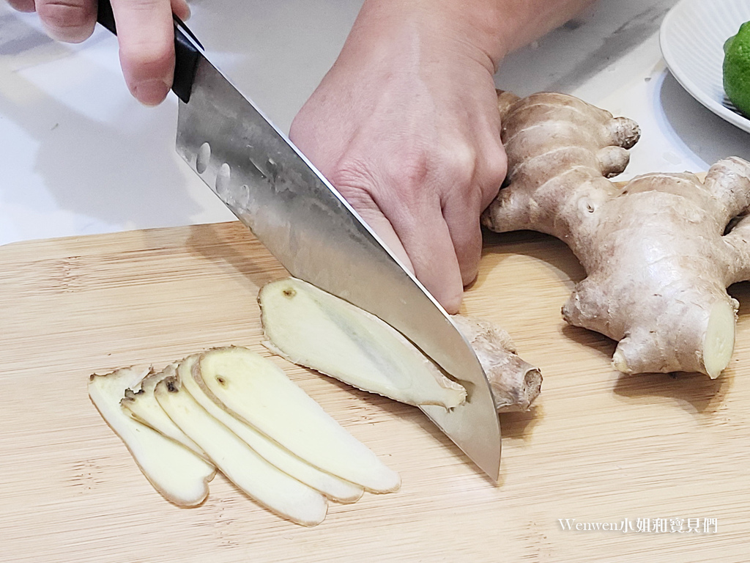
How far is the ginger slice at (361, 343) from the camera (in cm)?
26.6
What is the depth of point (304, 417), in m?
0.250
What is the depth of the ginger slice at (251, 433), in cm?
24.3
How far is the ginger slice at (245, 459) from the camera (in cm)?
24.1
